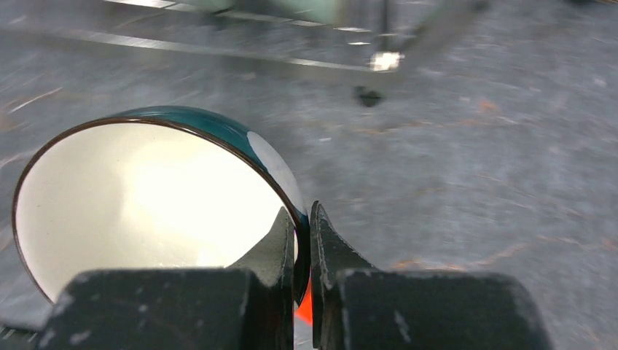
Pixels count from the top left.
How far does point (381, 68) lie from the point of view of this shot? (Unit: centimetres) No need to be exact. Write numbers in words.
Twenty-seven centimetres
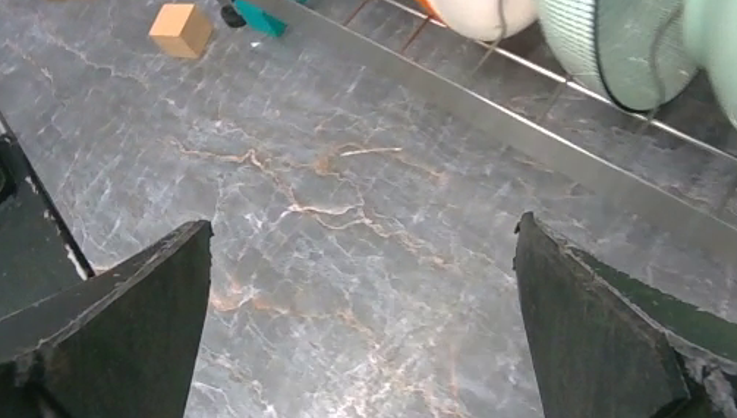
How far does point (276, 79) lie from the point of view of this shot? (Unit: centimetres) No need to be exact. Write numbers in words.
Thirty-eight centimetres
